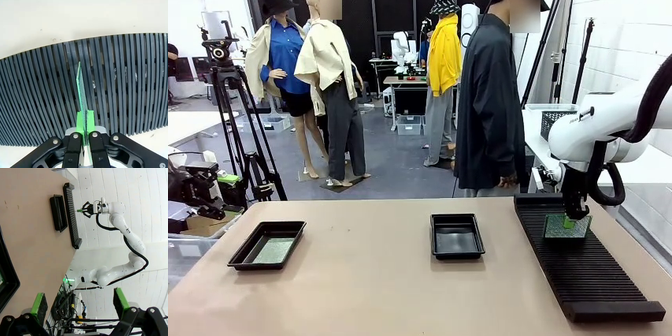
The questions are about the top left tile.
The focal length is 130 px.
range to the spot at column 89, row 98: 19 centimetres.
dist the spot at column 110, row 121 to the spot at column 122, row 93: 5 centimetres.
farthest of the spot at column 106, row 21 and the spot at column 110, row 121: The spot at column 110, row 121.
